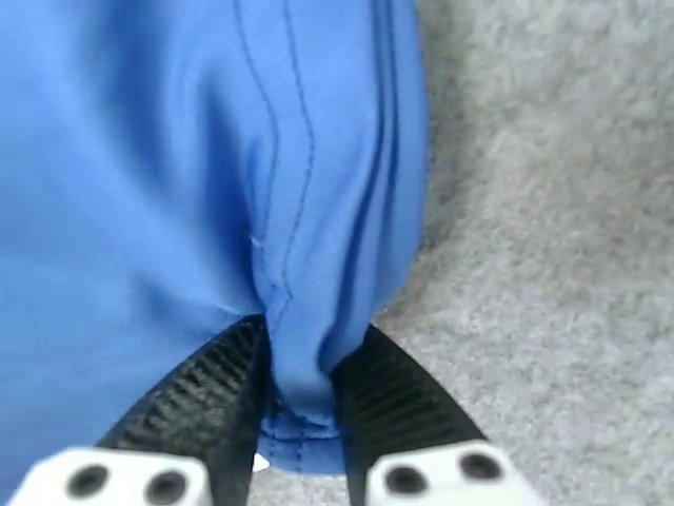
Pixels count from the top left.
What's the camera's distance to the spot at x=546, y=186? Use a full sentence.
The estimated depth of the spot at x=546, y=186 from the camera is 3.8 inches.
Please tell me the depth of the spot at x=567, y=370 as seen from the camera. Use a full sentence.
The camera is separated from the spot at x=567, y=370 by 4.7 inches.
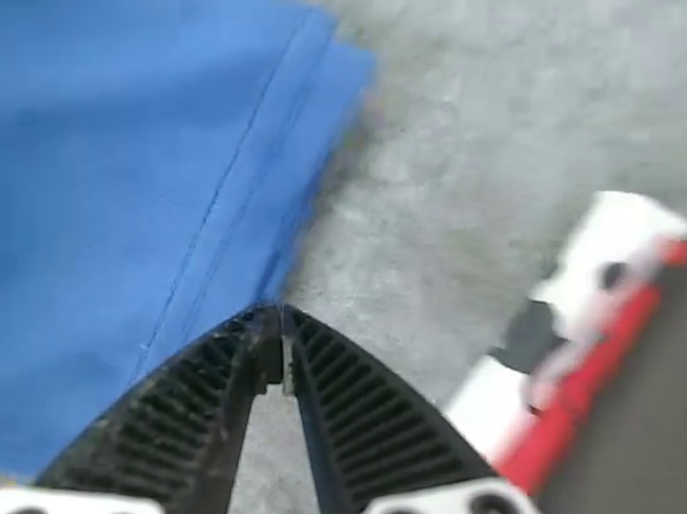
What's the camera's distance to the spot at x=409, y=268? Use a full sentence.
The estimated depth of the spot at x=409, y=268 from the camera is 6.9 inches.
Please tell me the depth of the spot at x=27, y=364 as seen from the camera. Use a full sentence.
The camera is separated from the spot at x=27, y=364 by 6.1 inches.
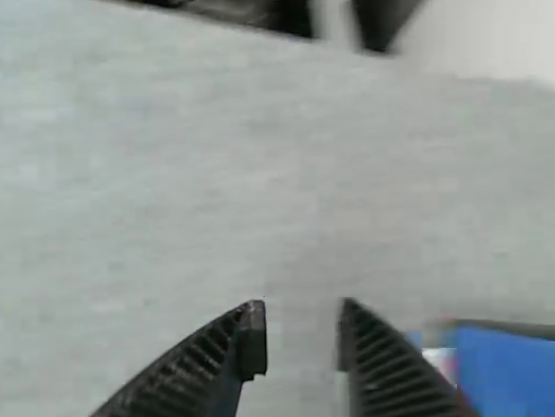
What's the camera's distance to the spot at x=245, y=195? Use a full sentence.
The estimated depth of the spot at x=245, y=195 from the camera is 10.4 inches.
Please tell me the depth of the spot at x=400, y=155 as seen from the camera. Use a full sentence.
The camera is separated from the spot at x=400, y=155 by 11.9 inches.
